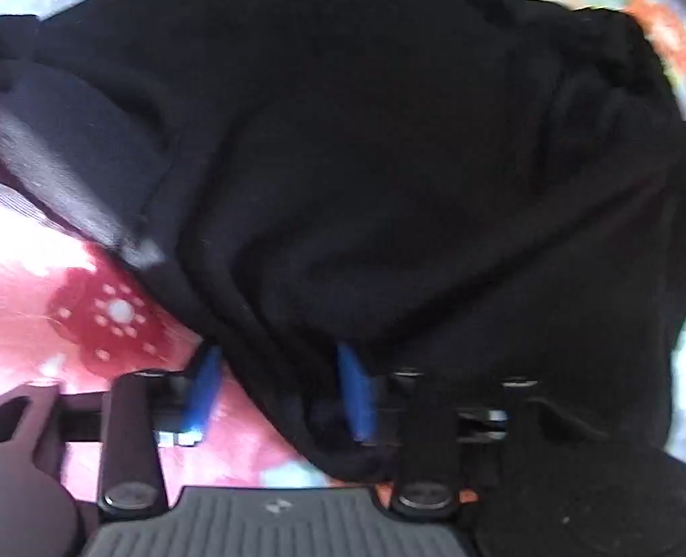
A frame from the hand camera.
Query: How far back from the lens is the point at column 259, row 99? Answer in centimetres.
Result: 20.3 centimetres.
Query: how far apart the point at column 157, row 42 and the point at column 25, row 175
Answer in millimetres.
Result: 87 millimetres.
